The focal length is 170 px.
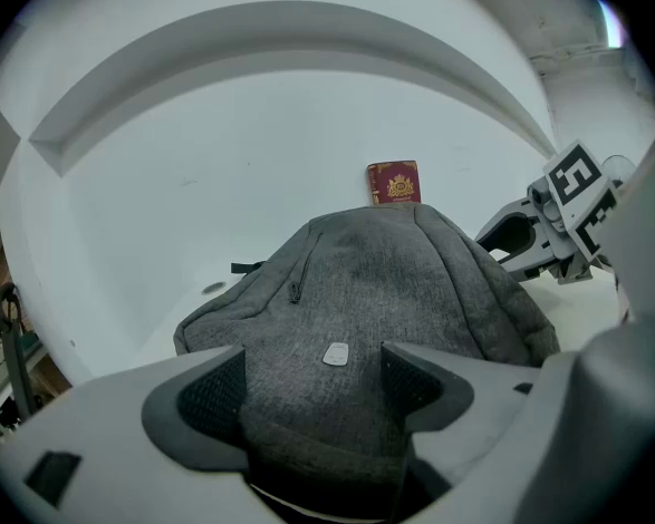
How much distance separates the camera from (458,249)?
0.159 metres

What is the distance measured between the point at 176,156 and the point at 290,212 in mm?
371

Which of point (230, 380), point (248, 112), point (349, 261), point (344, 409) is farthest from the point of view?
point (248, 112)

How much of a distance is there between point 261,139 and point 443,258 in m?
0.500

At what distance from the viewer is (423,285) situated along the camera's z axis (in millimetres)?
145

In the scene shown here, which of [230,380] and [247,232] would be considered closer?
[230,380]

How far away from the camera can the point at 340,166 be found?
472 mm

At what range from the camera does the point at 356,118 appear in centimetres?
44.0

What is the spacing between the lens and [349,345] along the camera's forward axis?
0.126 meters

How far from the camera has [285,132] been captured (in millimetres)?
397

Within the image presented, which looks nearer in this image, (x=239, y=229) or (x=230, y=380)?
(x=230, y=380)

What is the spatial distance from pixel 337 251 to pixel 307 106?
47.5 cm

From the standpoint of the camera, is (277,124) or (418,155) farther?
(418,155)

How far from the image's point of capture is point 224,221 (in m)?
0.416

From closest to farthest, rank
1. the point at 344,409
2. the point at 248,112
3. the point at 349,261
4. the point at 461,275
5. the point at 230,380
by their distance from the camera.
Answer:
the point at 230,380 < the point at 344,409 < the point at 461,275 < the point at 349,261 < the point at 248,112

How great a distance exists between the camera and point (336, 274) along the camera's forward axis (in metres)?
0.199

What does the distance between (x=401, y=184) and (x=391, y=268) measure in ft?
1.452

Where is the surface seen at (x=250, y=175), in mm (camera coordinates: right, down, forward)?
(-207, -237, 405)

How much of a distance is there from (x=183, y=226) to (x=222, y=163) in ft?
0.687

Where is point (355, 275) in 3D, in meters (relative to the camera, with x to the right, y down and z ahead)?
(0.031, 0.016, 0.187)

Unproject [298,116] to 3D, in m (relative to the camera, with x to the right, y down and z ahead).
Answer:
(-0.078, -0.419, 0.393)

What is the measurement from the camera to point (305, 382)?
0.320ft

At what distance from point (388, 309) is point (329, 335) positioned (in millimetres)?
56
